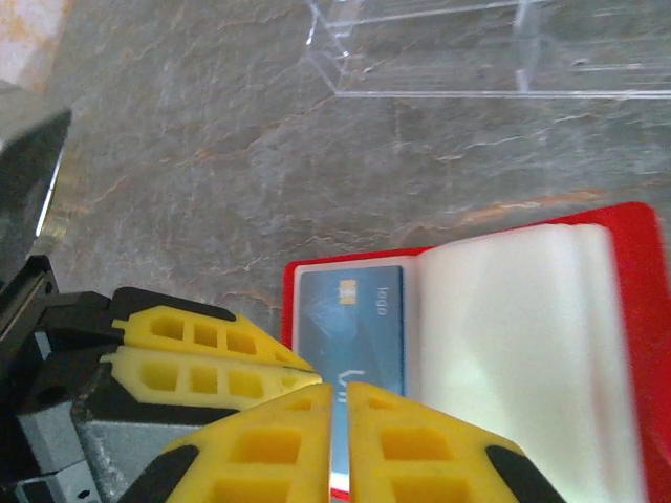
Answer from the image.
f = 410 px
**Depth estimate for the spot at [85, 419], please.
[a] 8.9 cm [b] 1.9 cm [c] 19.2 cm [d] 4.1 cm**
a

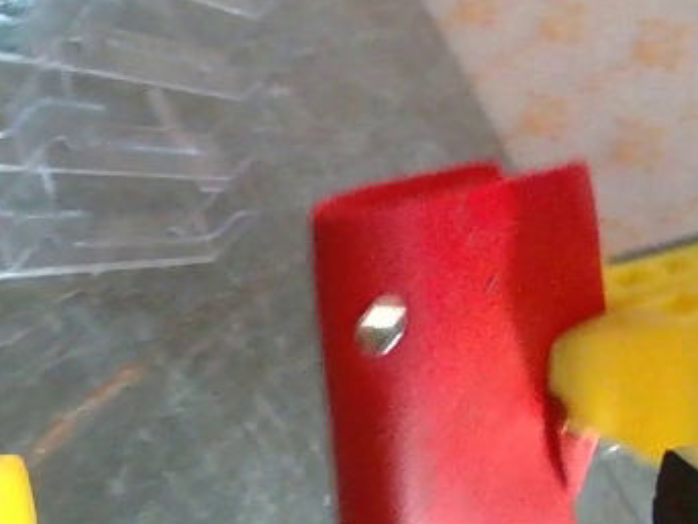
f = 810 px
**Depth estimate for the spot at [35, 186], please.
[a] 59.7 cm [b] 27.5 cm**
b

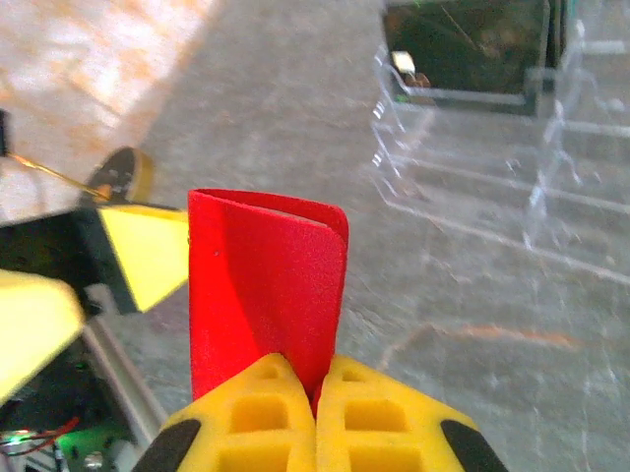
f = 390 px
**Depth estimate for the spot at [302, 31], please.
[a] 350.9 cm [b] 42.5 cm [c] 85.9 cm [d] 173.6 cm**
b

